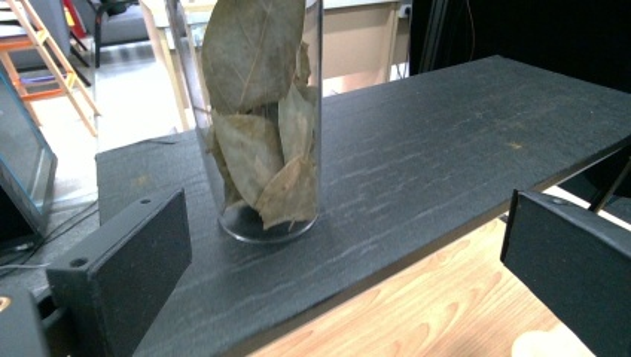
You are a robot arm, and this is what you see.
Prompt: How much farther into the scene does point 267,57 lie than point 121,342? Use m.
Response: 0.07

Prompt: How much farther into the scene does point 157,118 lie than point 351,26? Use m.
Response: 0.45

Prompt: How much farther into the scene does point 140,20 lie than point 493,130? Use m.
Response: 2.52

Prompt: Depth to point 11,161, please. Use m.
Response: 1.23

